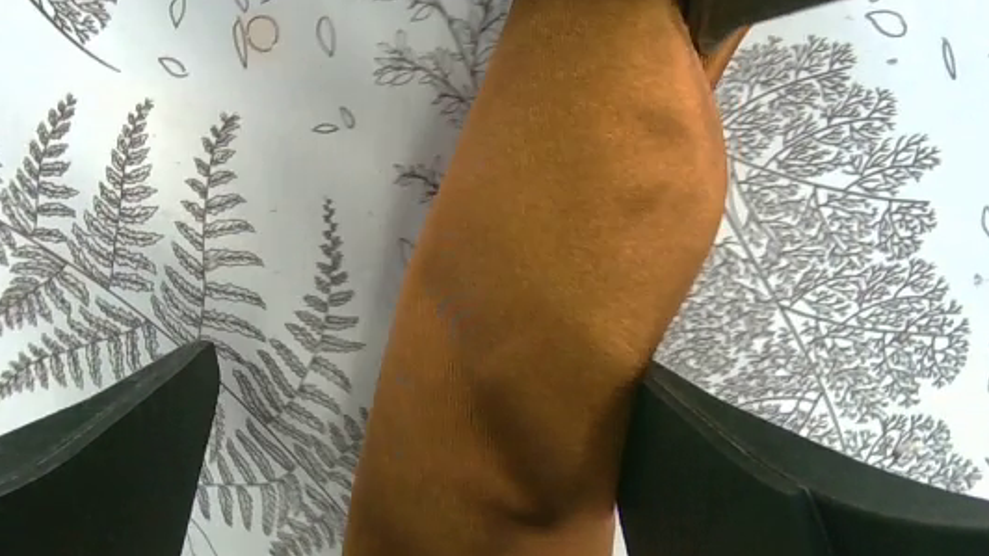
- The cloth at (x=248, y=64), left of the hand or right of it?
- Easy: left.
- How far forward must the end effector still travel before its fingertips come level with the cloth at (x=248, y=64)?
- Looks like 5.6 cm.
